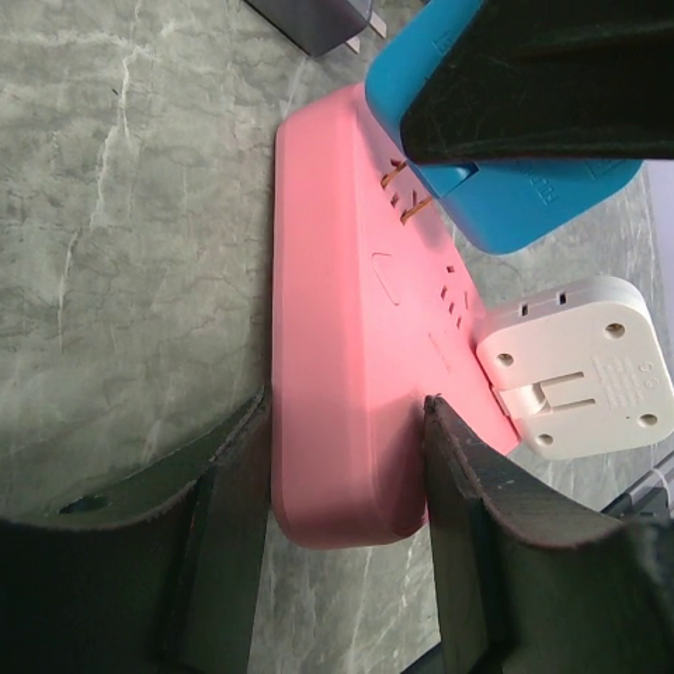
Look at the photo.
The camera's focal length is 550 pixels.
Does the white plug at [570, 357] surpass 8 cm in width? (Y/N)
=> N
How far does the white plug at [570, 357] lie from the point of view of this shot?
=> about 18.6 cm
